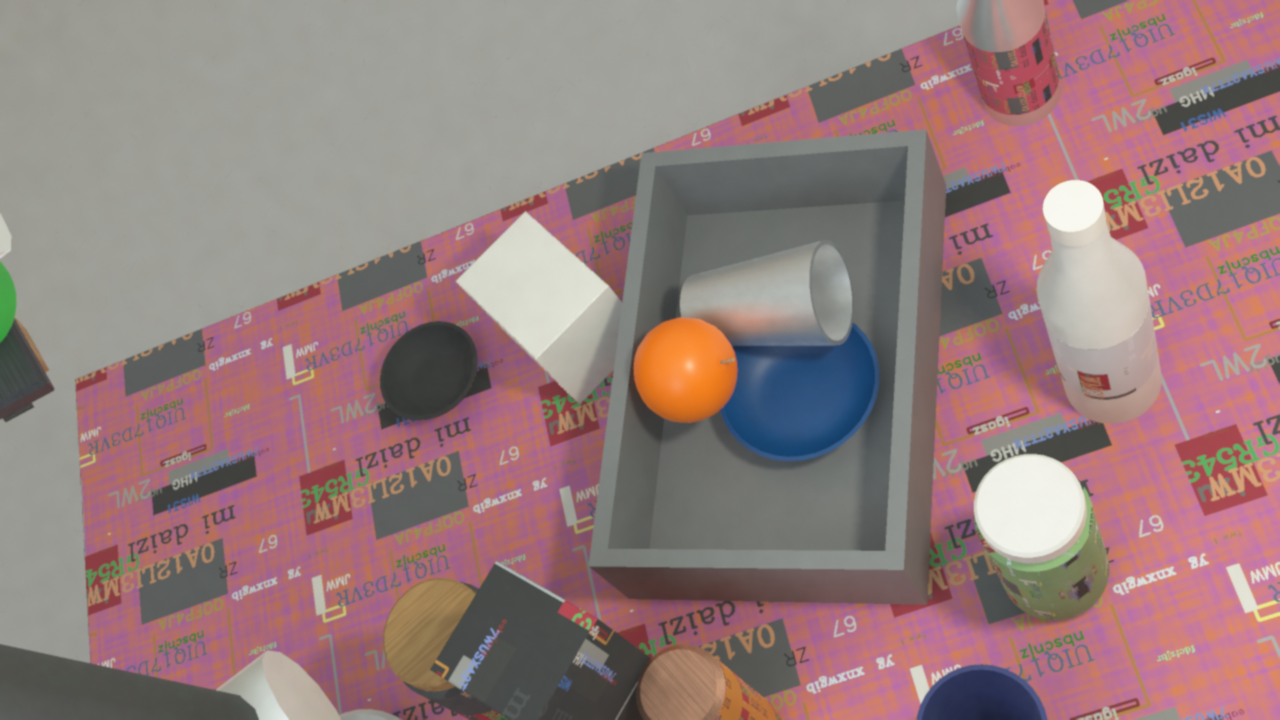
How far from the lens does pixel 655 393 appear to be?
104.4cm

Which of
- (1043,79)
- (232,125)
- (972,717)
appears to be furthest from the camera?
(232,125)

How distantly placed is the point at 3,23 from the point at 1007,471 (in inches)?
100.08

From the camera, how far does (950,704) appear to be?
93.7 centimetres

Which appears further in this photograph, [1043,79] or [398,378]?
[398,378]

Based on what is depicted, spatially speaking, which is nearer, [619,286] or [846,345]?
[846,345]

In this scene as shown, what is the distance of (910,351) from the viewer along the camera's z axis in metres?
1.015

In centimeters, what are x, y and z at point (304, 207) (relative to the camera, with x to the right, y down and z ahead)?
(-51.9, -23.6, 253.2)

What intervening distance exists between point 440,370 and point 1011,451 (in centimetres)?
42.5

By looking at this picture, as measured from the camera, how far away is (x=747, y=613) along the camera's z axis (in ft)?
3.484

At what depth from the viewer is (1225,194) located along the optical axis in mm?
1067

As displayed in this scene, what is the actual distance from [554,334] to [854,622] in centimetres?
27.4

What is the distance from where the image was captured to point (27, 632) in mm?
2381

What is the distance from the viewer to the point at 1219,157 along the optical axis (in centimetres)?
107.9

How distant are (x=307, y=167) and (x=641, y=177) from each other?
5.014 ft

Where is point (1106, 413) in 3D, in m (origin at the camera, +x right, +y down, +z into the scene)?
(0.290, 0.033, 1.017)

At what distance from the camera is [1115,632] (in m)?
0.978
